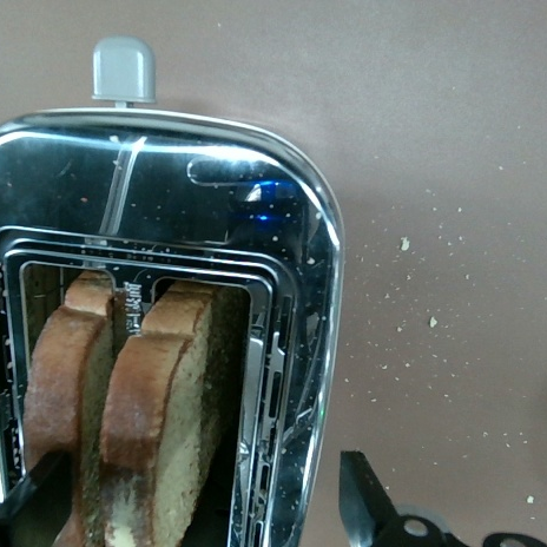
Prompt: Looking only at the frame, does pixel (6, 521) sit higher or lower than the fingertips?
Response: Lower.

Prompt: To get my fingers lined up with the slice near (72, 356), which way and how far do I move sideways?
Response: Left: 4.2 centimeters.

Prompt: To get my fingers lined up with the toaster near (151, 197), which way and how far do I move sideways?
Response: Left: 1.8 centimeters.

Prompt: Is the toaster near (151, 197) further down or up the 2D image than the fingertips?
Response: Up.

